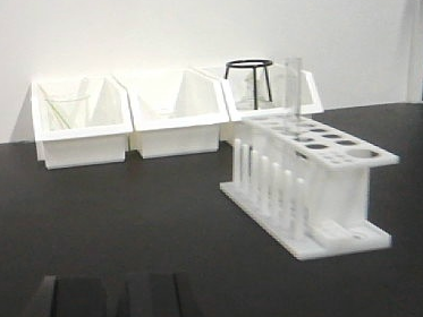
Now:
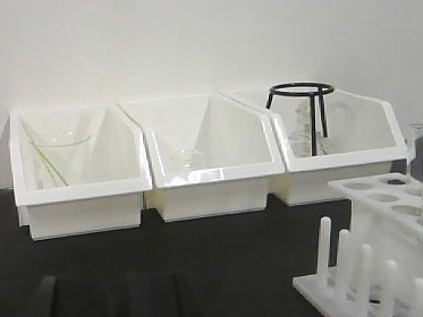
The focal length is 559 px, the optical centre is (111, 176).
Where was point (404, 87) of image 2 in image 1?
[340, 66]
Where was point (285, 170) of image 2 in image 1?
[229, 119]
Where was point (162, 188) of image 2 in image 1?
[140, 131]
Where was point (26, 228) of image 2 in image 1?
[43, 162]
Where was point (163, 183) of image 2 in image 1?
[141, 128]
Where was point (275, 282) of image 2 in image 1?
[209, 187]
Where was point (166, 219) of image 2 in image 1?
[144, 156]
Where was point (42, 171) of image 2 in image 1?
[54, 121]
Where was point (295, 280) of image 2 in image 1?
[221, 184]
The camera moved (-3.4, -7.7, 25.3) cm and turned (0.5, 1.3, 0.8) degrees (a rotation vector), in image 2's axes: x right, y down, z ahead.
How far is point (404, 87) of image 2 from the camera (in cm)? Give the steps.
In image 1: (340, 66)
Lens distortion: small
Corrected for the turn = (340, 66) rotated by (-0.5, -1.3, -0.8) degrees = (323, 69)
Shift in x = 323 - 404 = -81 px
Pixels from centre = 323 - 111 = 212 px
Depth = (focal length × move right - pixels from centre × move ahead) / shift = (559 × (-3.4) - 212 × 25.3) / (-81) = (-1900.6 - 5363.6) / (-81) = -7264.2 / (-81) = 89.7 cm
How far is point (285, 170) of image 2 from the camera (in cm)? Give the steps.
In image 1: (229, 119)
Lens distortion: small
Corrected for the turn = (229, 119) rotated by (-0.5, -1.3, -0.8) degrees = (215, 123)
Shift in x = 215 - 285 = -70 px
Pixels from centre = 215 - 111 = 104 px
Depth = (focal length × move right - pixels from centre × move ahead) / shift = (559 × (-3.4) - 104 × 25.3) / (-70) = (-1900.6 - 2631.2) / (-70) = -4531.8 / (-70) = 64.7 cm
